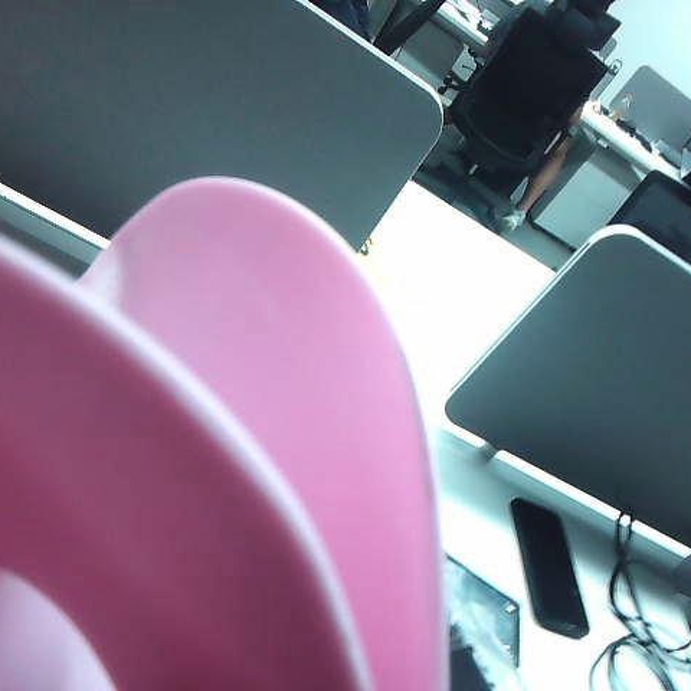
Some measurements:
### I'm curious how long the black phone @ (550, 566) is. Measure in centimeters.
16.6 cm

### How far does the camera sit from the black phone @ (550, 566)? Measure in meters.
0.774 m

